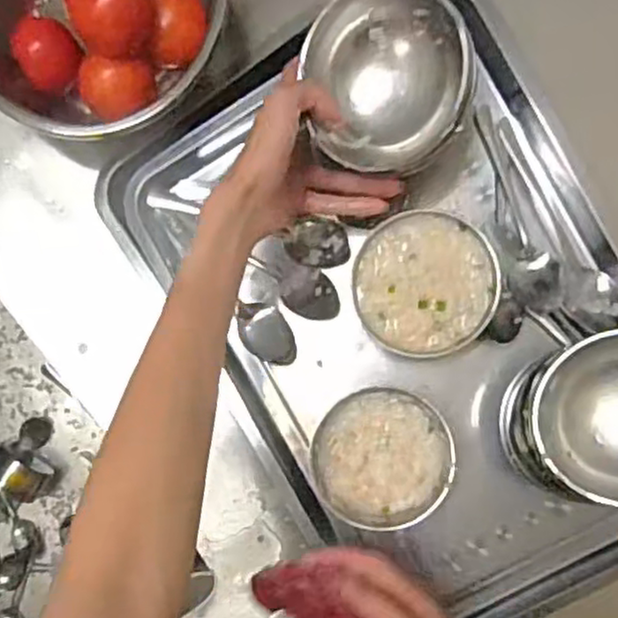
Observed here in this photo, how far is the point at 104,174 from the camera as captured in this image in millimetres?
613

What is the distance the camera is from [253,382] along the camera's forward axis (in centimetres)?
59.6

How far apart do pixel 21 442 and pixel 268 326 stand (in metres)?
0.500

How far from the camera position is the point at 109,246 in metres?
0.639

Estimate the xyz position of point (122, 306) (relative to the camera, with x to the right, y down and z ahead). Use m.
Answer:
(-0.173, -0.001, 0.637)

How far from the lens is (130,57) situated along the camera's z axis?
58.2cm

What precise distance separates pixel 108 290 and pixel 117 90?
0.548 ft

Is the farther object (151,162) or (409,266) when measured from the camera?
(151,162)

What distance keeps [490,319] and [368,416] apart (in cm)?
11.8

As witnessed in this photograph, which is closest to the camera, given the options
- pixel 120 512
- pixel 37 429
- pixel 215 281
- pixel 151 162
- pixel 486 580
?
pixel 120 512

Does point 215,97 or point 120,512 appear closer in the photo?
point 120,512

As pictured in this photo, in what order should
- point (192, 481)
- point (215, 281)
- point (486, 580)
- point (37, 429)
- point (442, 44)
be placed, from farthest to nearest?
point (37, 429) → point (486, 580) → point (442, 44) → point (215, 281) → point (192, 481)

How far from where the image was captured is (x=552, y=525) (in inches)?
21.82

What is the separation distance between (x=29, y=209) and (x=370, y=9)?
13.25 inches

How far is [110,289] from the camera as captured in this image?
638mm

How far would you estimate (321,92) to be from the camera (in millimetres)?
505

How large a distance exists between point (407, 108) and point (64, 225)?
317 mm

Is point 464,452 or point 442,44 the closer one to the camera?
point 442,44

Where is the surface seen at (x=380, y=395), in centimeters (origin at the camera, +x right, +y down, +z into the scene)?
(5.5, 6.9, 54.3)

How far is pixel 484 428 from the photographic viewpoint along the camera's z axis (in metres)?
0.585

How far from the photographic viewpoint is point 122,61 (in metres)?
0.579

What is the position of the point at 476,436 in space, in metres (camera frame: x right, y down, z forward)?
(0.141, 0.109, 0.585)

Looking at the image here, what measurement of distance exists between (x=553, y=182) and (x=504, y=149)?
0.046 meters
